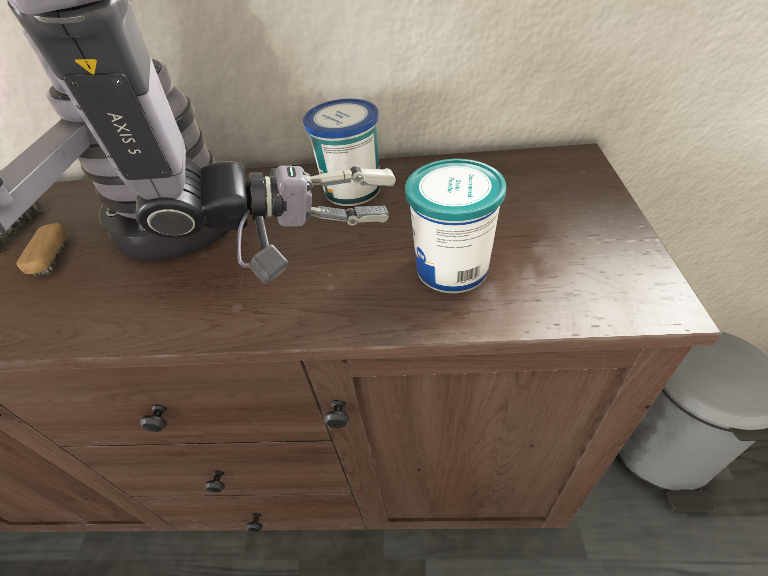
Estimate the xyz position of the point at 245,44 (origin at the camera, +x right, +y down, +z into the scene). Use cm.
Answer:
(-20.8, -36.6, 66.0)

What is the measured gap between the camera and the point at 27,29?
240mm

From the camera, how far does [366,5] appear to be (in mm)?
621

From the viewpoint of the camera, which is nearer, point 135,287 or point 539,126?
point 135,287

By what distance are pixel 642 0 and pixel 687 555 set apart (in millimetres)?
1135

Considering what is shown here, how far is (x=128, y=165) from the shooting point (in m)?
0.336

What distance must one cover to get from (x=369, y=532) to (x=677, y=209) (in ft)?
3.299

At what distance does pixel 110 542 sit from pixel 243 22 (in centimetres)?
125.6

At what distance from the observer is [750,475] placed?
3.632ft

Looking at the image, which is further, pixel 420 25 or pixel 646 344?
pixel 420 25

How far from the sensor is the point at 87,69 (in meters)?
0.265

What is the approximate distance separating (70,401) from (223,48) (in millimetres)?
562

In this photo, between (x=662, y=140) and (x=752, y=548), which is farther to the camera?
(x=752, y=548)

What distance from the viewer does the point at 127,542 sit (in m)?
1.126

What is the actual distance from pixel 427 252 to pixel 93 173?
17.55 inches

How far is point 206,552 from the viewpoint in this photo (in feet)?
3.588

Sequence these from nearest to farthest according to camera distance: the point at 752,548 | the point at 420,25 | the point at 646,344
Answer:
the point at 646,344 → the point at 420,25 → the point at 752,548

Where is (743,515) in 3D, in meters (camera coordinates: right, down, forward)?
(0.859, 0.543, 1.047)

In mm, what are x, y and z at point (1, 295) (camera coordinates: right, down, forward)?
(-538, 11, 616)

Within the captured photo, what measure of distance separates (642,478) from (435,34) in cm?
112.2

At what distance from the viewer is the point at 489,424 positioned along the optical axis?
66.5 centimetres

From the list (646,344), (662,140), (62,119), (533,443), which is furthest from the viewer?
(662,140)

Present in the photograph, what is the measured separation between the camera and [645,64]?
67.0 cm
